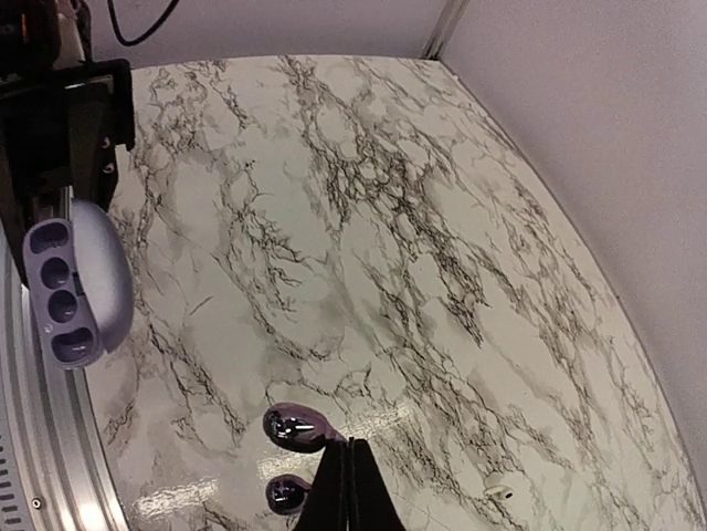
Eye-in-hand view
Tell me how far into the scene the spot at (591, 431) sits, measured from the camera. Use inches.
Around 14.8 in

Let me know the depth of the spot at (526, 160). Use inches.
Around 24.5 in

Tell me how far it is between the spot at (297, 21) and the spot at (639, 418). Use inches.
Around 34.0 in

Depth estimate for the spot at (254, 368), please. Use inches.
Around 12.5 in

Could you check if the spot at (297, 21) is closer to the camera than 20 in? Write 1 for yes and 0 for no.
0

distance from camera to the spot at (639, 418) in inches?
Around 16.1 in

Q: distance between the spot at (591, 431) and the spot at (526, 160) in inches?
Around 18.4 in

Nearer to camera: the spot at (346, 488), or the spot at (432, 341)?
The spot at (346, 488)

